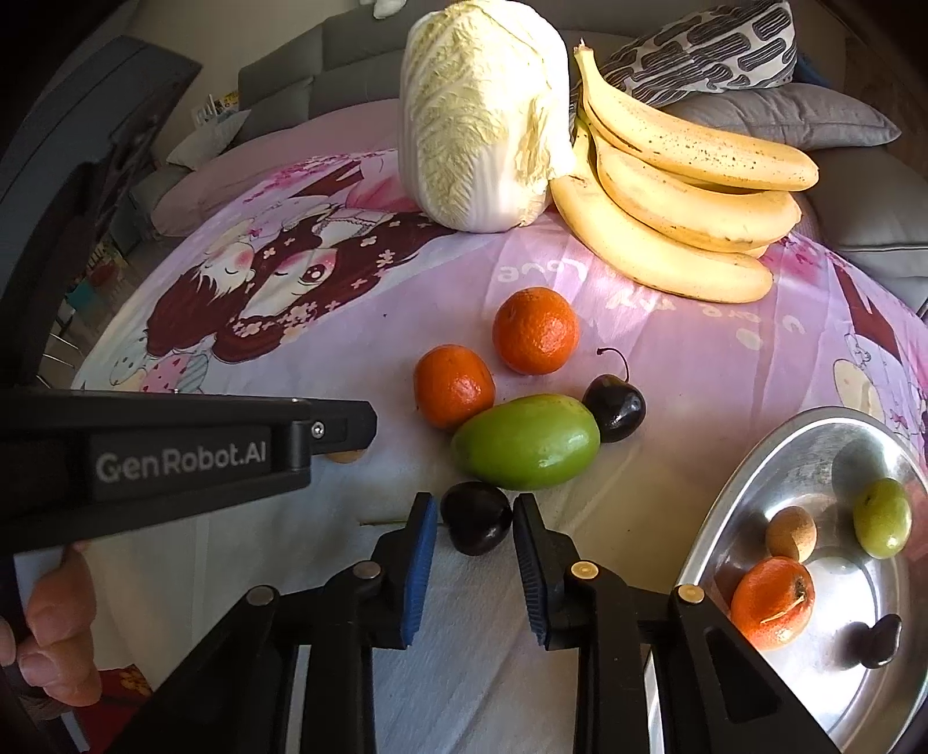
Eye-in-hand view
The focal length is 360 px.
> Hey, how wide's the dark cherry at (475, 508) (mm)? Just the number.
23
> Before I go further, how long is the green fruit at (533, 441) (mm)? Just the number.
56
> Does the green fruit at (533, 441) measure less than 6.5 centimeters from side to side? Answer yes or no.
yes
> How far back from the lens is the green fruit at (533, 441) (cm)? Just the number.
12.3
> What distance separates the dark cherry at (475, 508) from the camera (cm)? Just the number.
11.8
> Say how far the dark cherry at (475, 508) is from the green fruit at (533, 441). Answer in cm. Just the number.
3.1
